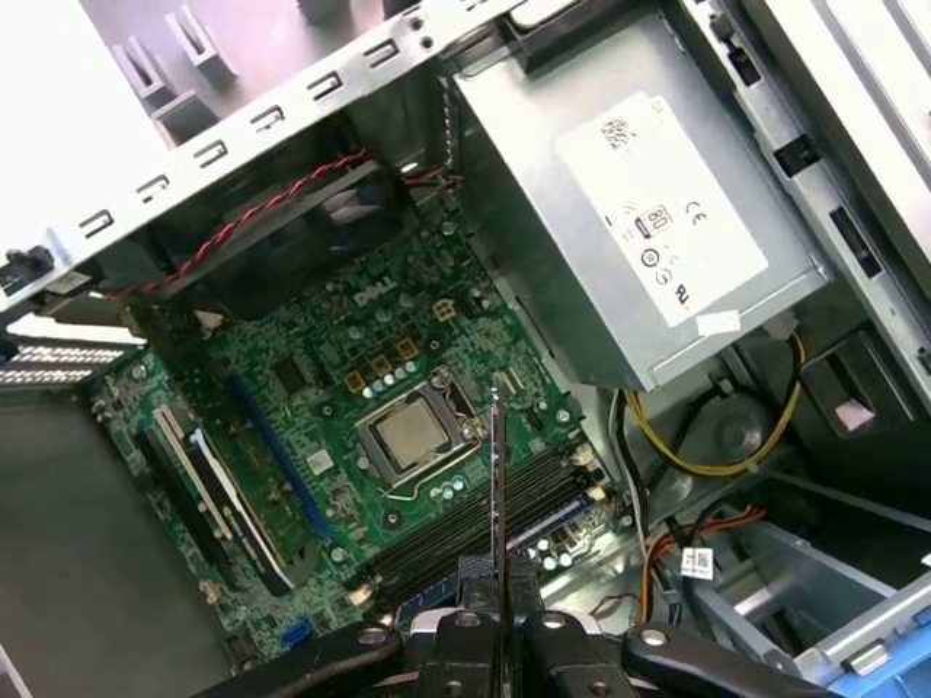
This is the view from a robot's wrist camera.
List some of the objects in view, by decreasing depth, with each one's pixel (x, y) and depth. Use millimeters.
- green expansion card: [319, 463], 342 mm
- yellow cable: [725, 470], 308 mm
- black cooling fan: [287, 249], 237 mm
- red twisted cable: [224, 233], 197 mm

